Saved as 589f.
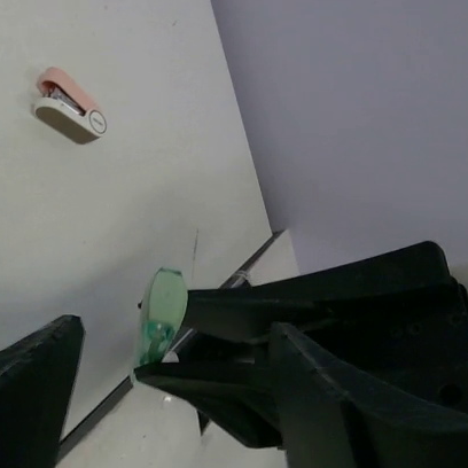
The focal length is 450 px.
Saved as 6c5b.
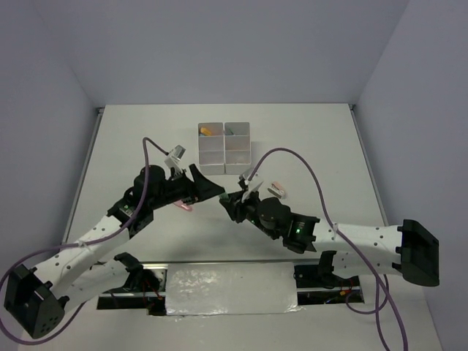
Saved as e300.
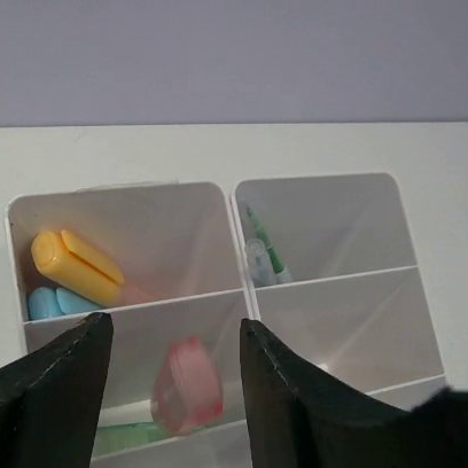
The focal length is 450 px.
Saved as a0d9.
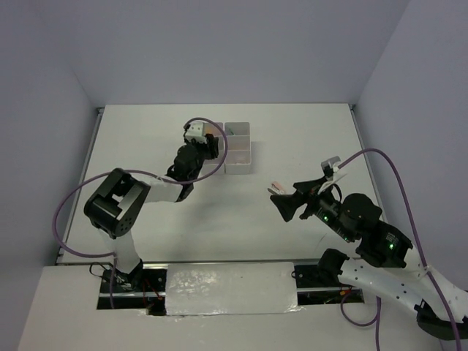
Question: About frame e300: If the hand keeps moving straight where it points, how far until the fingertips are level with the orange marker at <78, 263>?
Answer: Close to 0.047 m.

